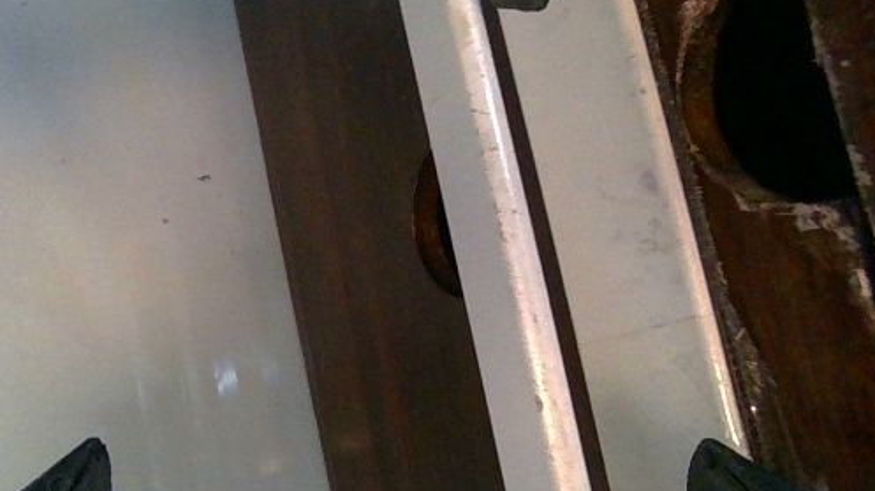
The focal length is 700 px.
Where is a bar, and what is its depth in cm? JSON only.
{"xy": [514, 351], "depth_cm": 11.1}
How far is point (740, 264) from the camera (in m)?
0.111
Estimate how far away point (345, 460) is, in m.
0.247
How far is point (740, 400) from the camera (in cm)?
11.2
